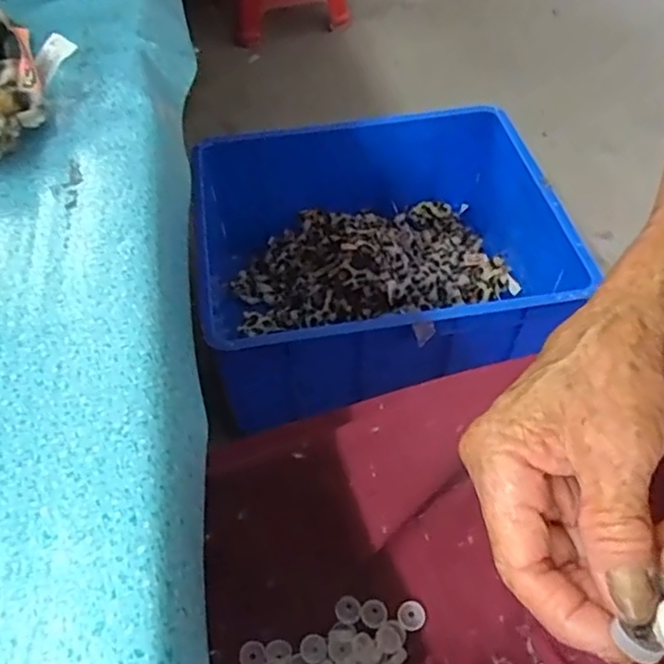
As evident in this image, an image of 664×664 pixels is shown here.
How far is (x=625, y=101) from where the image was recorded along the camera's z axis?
175.7 centimetres

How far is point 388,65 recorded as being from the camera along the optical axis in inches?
74.99

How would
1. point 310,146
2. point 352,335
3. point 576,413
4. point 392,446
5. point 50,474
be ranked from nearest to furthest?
point 576,413 < point 50,474 < point 392,446 < point 352,335 < point 310,146

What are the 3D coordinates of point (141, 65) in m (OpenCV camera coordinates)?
(-0.128, -0.179, 0.426)

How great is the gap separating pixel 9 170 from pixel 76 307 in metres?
0.11

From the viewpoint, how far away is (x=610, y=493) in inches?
8.17

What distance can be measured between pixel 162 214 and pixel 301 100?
68.03 inches

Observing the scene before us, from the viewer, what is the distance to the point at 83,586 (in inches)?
8.70

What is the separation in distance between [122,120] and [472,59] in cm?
170.3

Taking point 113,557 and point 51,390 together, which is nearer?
point 113,557

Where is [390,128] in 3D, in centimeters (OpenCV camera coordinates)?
(10.9, -38.0, 118.0)

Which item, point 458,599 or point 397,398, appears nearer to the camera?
point 458,599

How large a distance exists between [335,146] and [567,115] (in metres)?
0.86

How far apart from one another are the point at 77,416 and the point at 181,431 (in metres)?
0.04

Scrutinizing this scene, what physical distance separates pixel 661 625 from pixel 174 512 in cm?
17.2

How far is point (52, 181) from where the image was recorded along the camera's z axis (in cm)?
35.2

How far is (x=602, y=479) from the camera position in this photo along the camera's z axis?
20.8 cm

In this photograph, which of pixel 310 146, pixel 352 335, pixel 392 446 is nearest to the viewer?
pixel 392 446

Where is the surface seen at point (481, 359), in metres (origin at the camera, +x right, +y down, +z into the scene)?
(0.223, 0.040, 0.939)

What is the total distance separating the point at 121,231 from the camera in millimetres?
328

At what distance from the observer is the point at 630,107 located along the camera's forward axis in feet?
5.75

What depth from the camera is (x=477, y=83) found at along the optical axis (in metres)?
1.82

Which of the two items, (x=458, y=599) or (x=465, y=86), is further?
(x=465, y=86)
